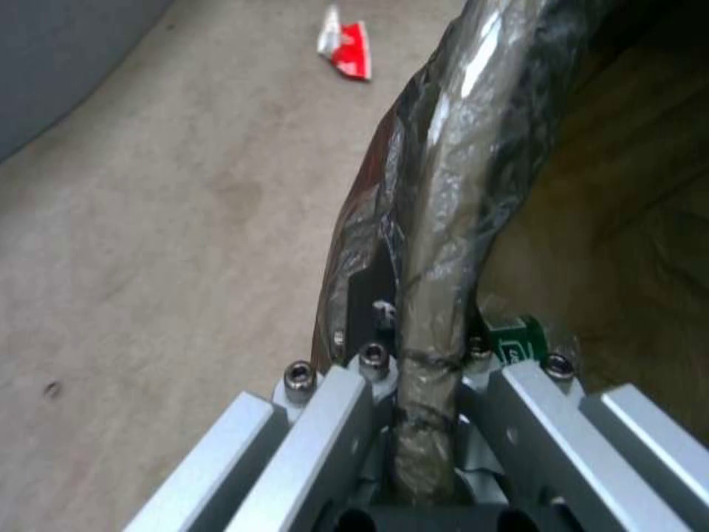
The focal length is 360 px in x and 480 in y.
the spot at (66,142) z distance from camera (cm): 55.8
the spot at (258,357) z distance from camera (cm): 42.8
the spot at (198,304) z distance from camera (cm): 45.2
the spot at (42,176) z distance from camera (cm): 52.0
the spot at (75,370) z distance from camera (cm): 39.4
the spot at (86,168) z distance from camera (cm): 53.7
